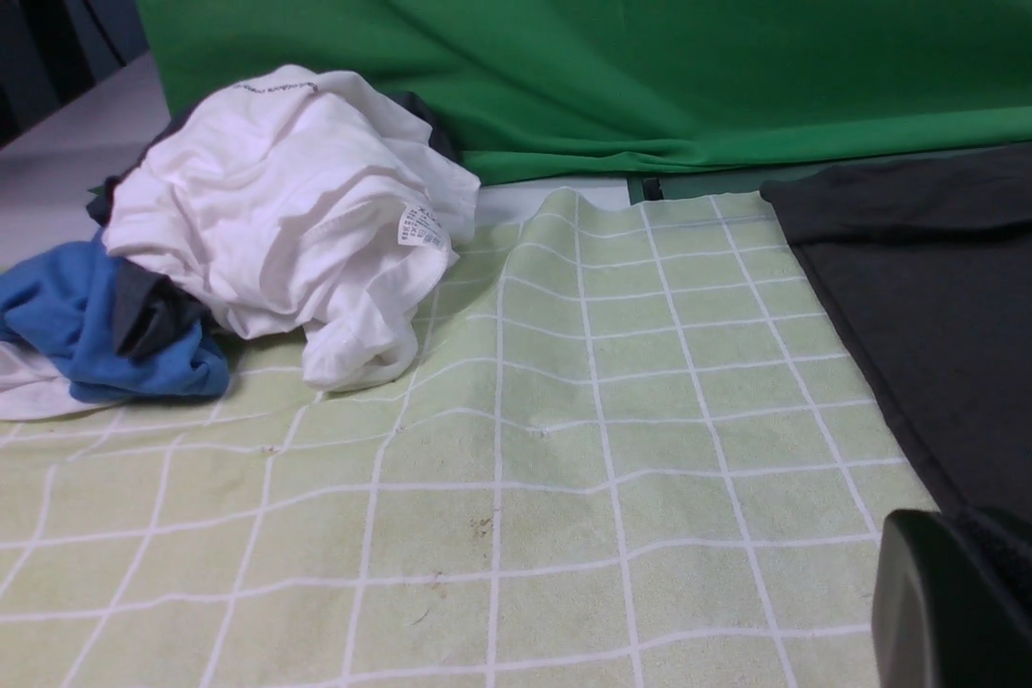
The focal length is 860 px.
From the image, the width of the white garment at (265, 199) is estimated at 167 mm.
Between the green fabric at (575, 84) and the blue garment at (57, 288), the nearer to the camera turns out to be the blue garment.
